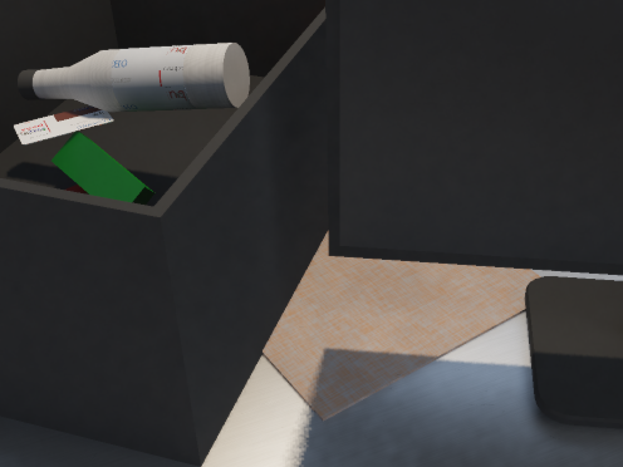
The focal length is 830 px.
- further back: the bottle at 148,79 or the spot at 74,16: The spot at 74,16.
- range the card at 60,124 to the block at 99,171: 7 centimetres.
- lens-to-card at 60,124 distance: 82 centimetres.
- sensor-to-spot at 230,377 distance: 63 centimetres.
